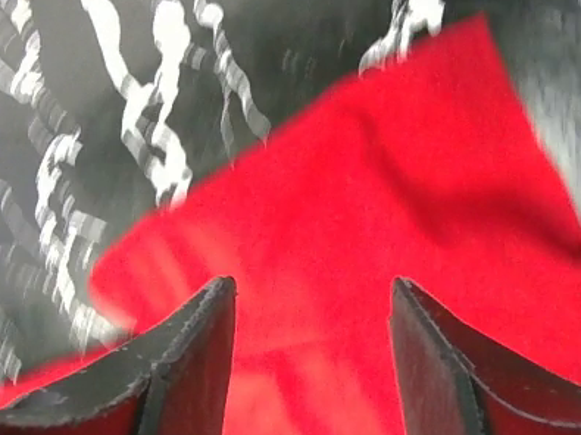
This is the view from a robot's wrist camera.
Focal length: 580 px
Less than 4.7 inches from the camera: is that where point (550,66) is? Nope.
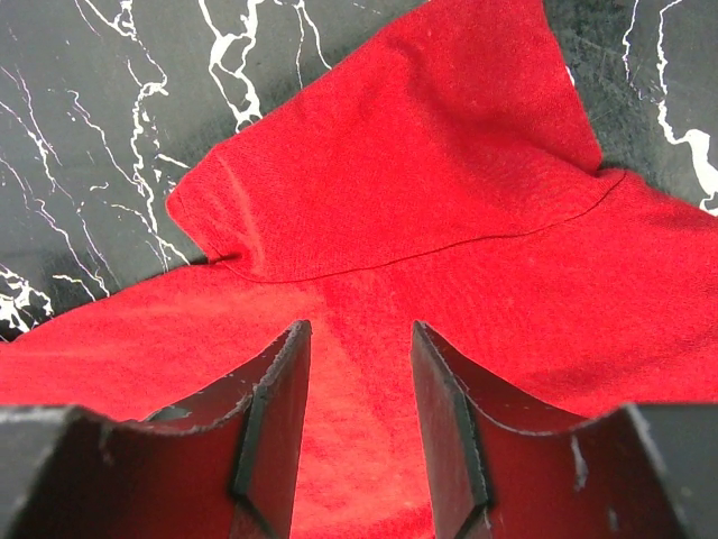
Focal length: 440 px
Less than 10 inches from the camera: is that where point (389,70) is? Yep.
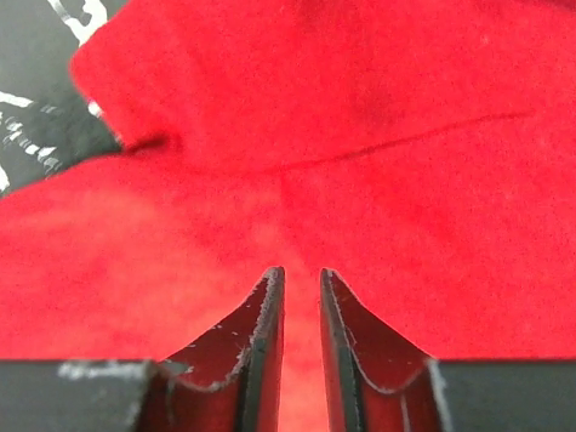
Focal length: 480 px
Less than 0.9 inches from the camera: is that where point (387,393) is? Nope.
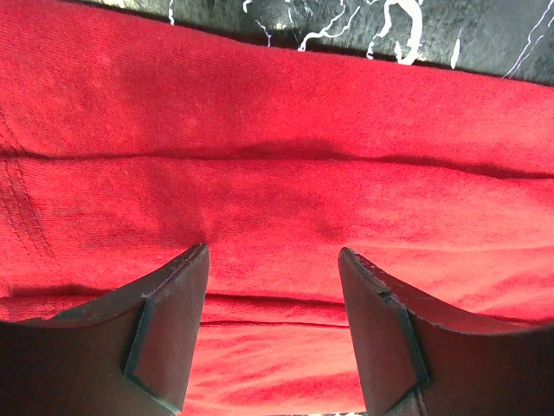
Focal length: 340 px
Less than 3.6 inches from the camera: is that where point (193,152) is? Nope.
